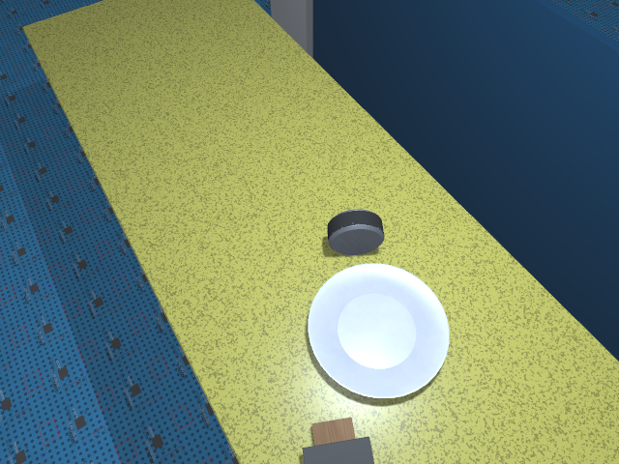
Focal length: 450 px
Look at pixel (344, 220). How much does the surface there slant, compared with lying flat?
27 deg
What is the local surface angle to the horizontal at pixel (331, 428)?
0 deg
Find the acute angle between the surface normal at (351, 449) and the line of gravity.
12 deg
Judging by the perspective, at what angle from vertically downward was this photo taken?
32 deg
